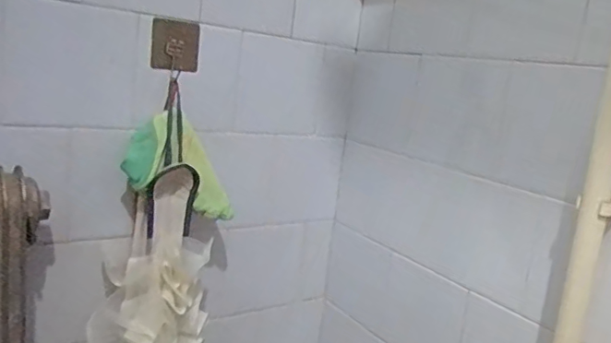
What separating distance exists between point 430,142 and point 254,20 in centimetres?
40.4

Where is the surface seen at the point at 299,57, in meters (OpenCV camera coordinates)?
(-0.009, -0.179, 0.832)

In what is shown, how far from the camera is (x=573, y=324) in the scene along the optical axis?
0.55 m

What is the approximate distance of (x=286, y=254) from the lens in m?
0.89

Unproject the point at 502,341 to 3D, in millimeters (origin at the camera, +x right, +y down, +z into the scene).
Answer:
(380, 328, 1018)

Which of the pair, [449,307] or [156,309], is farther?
[449,307]

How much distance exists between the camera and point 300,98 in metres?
0.85

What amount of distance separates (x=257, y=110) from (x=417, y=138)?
32.2cm

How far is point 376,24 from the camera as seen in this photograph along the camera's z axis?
87.6cm

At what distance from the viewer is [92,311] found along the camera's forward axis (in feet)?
2.23

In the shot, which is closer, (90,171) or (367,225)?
(90,171)

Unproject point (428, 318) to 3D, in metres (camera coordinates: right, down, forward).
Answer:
(0.238, 0.285, 1.022)

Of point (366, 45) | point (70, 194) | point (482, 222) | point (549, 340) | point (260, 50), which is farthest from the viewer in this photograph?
point (482, 222)

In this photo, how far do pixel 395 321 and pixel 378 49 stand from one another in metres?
0.51

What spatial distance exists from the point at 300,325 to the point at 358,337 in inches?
4.95

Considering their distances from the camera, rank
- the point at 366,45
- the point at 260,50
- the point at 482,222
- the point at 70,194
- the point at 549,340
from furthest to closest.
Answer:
the point at 482,222
the point at 366,45
the point at 260,50
the point at 70,194
the point at 549,340

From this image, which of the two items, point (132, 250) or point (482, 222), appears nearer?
point (132, 250)

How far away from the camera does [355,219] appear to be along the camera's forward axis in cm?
94.7

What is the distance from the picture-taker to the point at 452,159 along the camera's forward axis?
994mm

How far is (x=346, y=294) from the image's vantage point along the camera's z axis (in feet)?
3.19

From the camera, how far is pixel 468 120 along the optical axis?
977 millimetres

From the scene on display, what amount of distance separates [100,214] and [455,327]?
27.21 inches

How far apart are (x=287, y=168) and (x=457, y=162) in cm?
35.2
